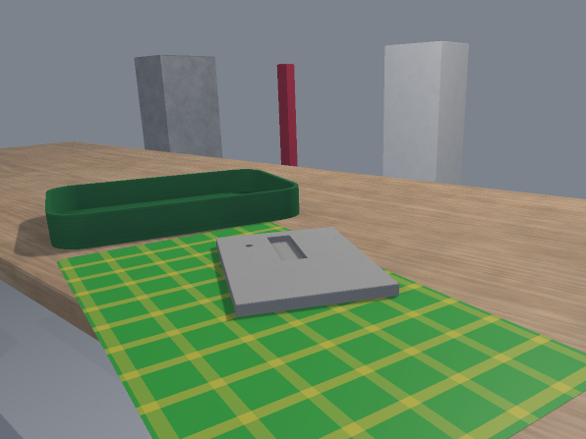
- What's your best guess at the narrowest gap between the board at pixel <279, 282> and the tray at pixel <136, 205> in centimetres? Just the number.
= 7.3
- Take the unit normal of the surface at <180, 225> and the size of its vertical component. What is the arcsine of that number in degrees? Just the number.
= 0
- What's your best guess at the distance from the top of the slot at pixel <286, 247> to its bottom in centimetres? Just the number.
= 0.7
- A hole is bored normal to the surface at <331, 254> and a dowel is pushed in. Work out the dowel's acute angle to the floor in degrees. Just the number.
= 90
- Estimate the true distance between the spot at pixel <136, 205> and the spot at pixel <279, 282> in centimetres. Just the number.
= 42.3
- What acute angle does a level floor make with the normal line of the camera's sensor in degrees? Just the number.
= 15
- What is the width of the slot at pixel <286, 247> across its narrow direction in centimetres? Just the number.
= 2.6
